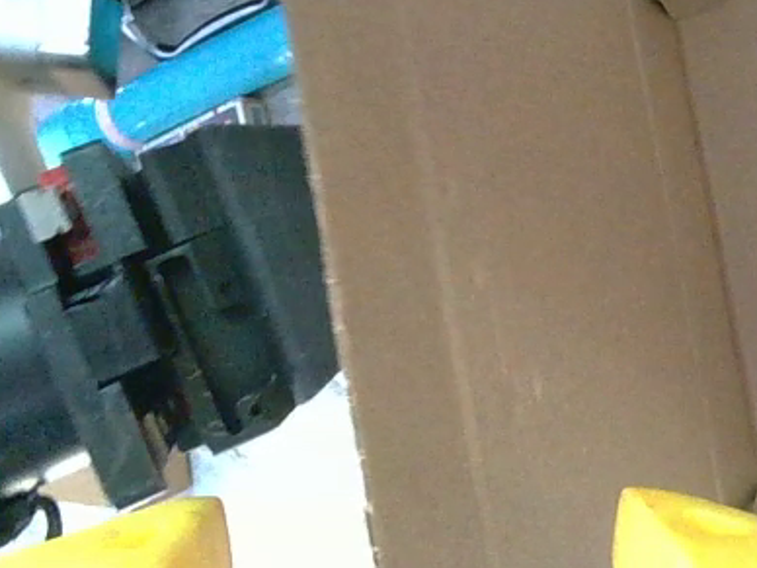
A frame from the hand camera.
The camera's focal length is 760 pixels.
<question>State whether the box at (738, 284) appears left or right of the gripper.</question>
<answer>right</answer>
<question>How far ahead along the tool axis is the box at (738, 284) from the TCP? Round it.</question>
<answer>19 centimeters</answer>
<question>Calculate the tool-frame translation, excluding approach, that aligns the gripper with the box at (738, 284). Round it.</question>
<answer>13 centimeters to the right and 7 centimeters down</answer>
